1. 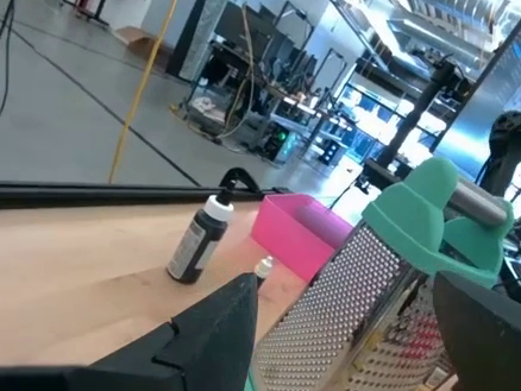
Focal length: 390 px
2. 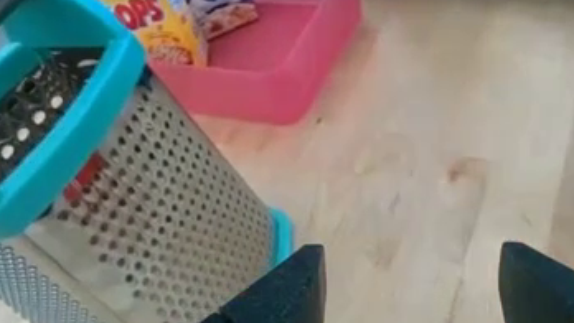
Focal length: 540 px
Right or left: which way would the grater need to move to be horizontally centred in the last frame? right
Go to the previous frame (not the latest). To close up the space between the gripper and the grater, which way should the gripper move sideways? right
